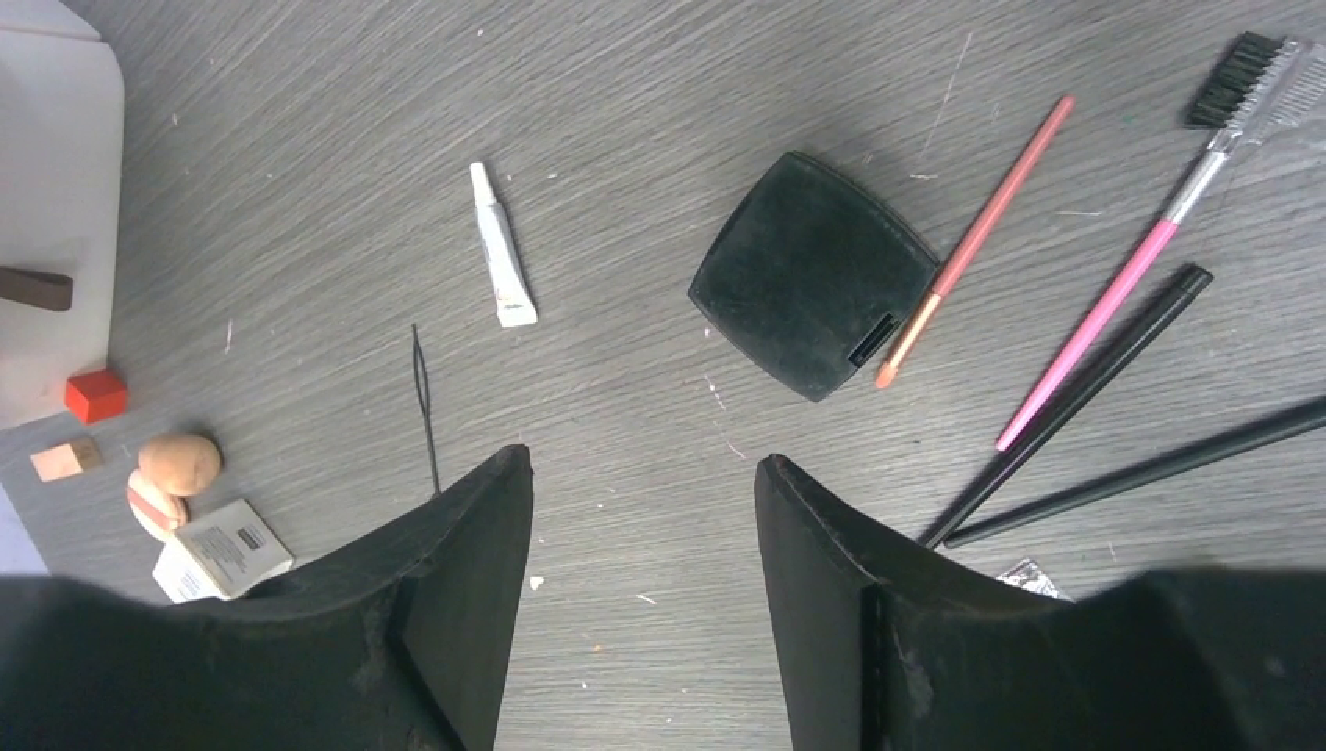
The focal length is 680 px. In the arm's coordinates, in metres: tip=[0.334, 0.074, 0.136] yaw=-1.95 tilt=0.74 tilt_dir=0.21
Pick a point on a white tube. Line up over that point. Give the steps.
White tube: pixel (518, 313)
Where the gripper would land: (777, 362)
Offset right in the image ~ -0.123 m
Offset up in the image ~ 0.006 m
Image right, in the arm's axes = (cos(yaw), sin(yaw)) = (cos(-1.95), sin(-1.95)) = (-0.370, -0.929)
Image up, in the arm's axes = (-sin(yaw), cos(yaw)) = (0.929, -0.370)
Move = offset right * image right + offset up * image up = -0.123 * (-0.370, -0.929) + 0.006 * (0.929, -0.370) = (0.051, 0.112) m
Goal = tip + move = (0.334, 0.074) + (0.051, 0.112) = (0.385, 0.186) m
Length of the move = sqrt(0.051**2 + 0.112**2) = 0.123 m
Lined up already (within 0.02 m)? 0.123 >= 0.02, so no
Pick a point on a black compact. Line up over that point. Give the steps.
Black compact: pixel (817, 266)
Where the gripper would land: (777, 362)
Offset right in the image ~ 0.012 m
Offset up in the image ~ 0.035 m
Image right, in the arm's axes = (cos(yaw), sin(yaw)) = (cos(-1.95), sin(-1.95)) = (-0.370, -0.929)
Image up, in the arm's axes = (-sin(yaw), cos(yaw)) = (0.929, -0.370)
Move = offset right * image right + offset up * image up = 0.012 * (-0.370, -0.929) + 0.035 * (0.929, -0.370) = (0.028, -0.024) m
Goal = tip + move = (0.334, 0.074) + (0.028, -0.024) = (0.362, 0.050) m
Length of the move = sqrt(0.028**2 + (-0.024)**2) = 0.037 m
Lined up already (within 0.02 m)? 0.037 >= 0.02, so no
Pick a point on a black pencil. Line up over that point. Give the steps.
Black pencil: pixel (1195, 277)
Where the gripper would land: (777, 362)
Offset right in the image ~ 0.117 m
Offset up in the image ~ 0.035 m
Image right, in the arm's axes = (cos(yaw), sin(yaw)) = (cos(-1.95), sin(-1.95)) = (-0.370, -0.929)
Image up, in the arm's axes = (-sin(yaw), cos(yaw)) = (0.929, -0.370)
Move = offset right * image right + offset up * image up = 0.117 * (-0.370, -0.929) + 0.035 * (0.929, -0.370) = (-0.011, -0.122) m
Goal = tip + move = (0.334, 0.074) + (-0.011, -0.122) = (0.323, -0.048) m
Length of the move = sqrt((-0.011)**2 + (-0.122)**2) = 0.122 m
Lined up already (within 0.02 m)? 0.122 >= 0.02, so no
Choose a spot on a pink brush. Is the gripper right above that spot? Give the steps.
Pink brush: pixel (1264, 89)
Where the gripper would land: (777, 362)
Offset right in the image ~ 0.122 m
Offset up in the image ~ 0.084 m
Image right, in the arm's axes = (cos(yaw), sin(yaw)) = (cos(-1.95), sin(-1.95)) = (-0.370, -0.929)
Image up, in the arm's axes = (-sin(yaw), cos(yaw)) = (0.929, -0.370)
Move = offset right * image right + offset up * image up = 0.122 * (-0.370, -0.929) + 0.084 * (0.929, -0.370) = (0.033, -0.144) m
Goal = tip + move = (0.334, 0.074) + (0.033, -0.144) = (0.367, -0.070) m
Length of the move = sqrt(0.033**2 + (-0.144)**2) = 0.148 m
Lined up (within 0.02 m)? 0.148 >= 0.02, so no
